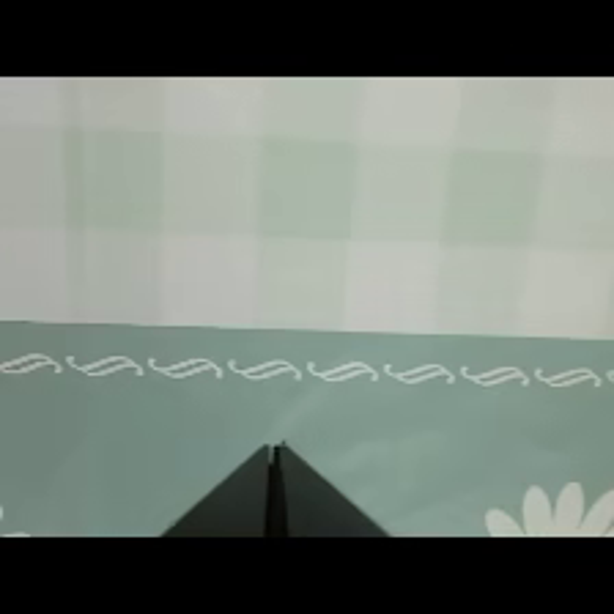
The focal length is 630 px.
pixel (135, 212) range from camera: 271 mm
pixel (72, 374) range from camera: 287 mm
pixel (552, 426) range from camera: 312 mm
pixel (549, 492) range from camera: 321 mm
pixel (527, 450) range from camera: 314 mm
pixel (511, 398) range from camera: 307 mm
